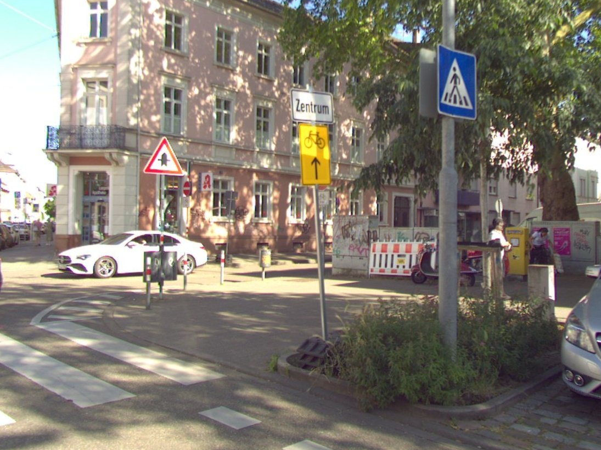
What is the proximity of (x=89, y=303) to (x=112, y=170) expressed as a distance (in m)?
12.1

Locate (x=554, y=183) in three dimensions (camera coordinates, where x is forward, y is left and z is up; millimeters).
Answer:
(8093, -3816, 598)

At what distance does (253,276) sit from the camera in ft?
67.8

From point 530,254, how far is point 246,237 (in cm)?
1550

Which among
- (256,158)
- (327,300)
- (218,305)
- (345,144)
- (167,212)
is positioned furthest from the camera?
(345,144)

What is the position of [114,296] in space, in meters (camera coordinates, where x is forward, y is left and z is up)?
(12.99, 4.33, -1.62)

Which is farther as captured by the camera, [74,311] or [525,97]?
[74,311]

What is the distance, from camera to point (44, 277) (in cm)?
1904

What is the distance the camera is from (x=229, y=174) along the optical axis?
26.2 metres

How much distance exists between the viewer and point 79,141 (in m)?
22.9

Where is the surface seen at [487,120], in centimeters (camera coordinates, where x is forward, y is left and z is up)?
(505, -175, 95)

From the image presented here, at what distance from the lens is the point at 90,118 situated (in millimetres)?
23161

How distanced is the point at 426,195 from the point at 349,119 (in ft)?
81.2

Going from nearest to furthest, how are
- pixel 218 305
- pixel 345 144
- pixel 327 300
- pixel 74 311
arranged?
pixel 74 311 < pixel 218 305 < pixel 327 300 < pixel 345 144

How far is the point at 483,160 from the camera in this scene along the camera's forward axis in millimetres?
7266

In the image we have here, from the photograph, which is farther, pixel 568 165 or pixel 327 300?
pixel 327 300

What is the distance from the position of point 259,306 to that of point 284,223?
58.4 feet

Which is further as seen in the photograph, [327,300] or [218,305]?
[327,300]

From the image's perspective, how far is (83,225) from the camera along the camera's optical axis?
2361 cm

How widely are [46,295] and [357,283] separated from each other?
824cm

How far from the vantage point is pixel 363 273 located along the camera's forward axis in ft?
52.4

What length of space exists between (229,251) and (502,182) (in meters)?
19.4

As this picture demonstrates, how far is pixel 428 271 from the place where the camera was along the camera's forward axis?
1360cm
